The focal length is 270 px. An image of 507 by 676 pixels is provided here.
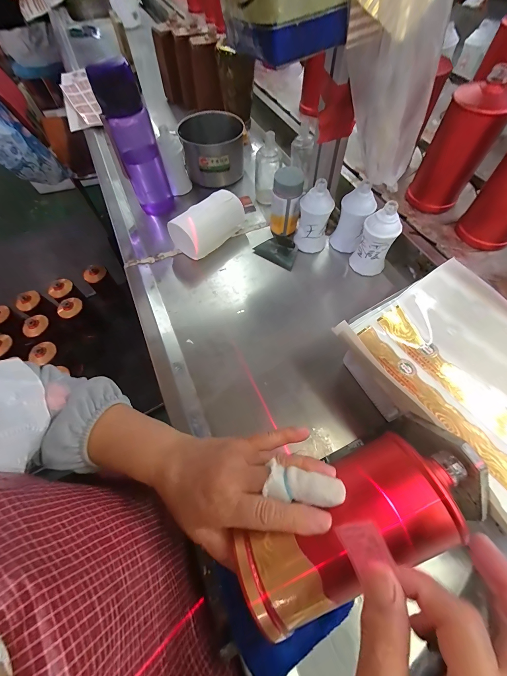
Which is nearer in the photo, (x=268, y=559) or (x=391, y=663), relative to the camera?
(x=391, y=663)

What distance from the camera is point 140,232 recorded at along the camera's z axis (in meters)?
0.616

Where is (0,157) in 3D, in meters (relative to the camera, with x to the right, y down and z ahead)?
(-0.827, -0.588, 0.897)

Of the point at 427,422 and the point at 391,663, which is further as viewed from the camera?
the point at 427,422

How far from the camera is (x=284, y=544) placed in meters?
0.218

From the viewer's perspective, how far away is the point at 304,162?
541mm

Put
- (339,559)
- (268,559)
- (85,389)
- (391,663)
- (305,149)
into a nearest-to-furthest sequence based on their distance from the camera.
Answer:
(391,663)
(339,559)
(268,559)
(85,389)
(305,149)

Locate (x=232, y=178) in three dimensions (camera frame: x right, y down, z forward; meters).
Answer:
(-0.047, -0.352, 0.608)

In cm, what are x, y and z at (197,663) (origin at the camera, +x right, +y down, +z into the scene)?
(-4.7, 27.4, 23.2)

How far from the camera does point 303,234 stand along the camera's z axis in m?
0.497

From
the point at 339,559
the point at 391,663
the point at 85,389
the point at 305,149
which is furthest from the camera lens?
the point at 305,149

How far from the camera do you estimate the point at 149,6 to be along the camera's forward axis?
142.5 centimetres

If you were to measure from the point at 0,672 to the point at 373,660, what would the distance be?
7.22 inches

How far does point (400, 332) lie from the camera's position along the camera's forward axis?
1.187ft

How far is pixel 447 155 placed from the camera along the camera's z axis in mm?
456

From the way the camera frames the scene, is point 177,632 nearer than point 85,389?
Yes

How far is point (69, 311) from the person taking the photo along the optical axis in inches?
38.50

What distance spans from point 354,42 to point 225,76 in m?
0.481

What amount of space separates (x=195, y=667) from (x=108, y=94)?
71.4cm

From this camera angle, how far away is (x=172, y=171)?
1.808ft

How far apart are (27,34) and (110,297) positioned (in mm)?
1273

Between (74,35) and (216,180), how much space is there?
1.129 m

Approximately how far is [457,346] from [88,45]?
5.545ft
